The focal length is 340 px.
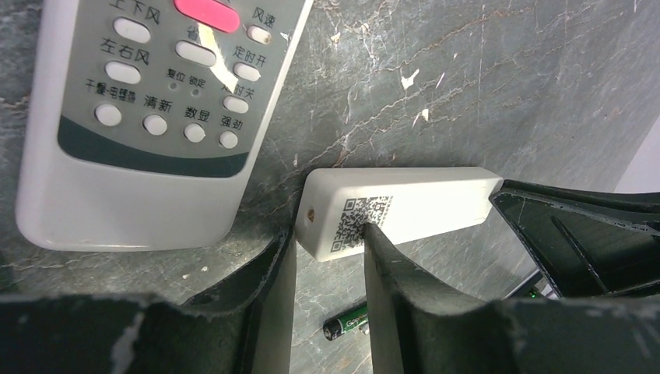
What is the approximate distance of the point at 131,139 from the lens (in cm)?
7.9

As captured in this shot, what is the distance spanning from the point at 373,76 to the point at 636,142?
0.601 metres

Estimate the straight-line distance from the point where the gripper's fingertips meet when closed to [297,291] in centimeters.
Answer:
4.9

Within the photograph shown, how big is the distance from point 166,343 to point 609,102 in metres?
0.440

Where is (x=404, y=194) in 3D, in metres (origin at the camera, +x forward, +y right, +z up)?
(0.154, 0.032, -0.003)

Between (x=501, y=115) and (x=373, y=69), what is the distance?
0.124m

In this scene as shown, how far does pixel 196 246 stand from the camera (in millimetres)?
107

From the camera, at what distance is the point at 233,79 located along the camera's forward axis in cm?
8.7

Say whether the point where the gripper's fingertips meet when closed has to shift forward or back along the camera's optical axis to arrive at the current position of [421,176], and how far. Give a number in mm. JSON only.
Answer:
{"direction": "forward", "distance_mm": 19}

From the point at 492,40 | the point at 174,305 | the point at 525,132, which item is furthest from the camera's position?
the point at 525,132

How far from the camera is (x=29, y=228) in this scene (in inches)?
3.01

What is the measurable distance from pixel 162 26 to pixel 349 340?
22.9cm

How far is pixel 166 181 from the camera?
0.293 feet

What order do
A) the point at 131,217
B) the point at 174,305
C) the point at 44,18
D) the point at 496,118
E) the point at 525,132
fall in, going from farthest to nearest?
the point at 525,132, the point at 496,118, the point at 131,217, the point at 44,18, the point at 174,305

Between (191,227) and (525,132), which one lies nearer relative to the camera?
(191,227)

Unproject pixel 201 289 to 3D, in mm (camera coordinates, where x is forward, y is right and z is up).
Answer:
(137, -55, -41)

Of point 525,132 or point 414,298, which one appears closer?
point 414,298

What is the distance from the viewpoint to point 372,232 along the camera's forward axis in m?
0.129

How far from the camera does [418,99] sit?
0.160 m

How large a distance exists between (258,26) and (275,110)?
3.6cm

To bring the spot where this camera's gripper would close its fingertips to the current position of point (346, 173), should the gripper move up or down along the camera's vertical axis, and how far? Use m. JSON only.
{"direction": "up", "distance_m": 0.025}

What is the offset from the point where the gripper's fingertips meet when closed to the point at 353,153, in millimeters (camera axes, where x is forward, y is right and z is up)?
(3, 10, 34)

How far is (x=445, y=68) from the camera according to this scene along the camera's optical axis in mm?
161

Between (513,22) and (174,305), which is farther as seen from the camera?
(513,22)

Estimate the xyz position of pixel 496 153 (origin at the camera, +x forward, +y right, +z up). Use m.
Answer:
(0.239, 0.115, 0.025)

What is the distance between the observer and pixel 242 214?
0.429ft
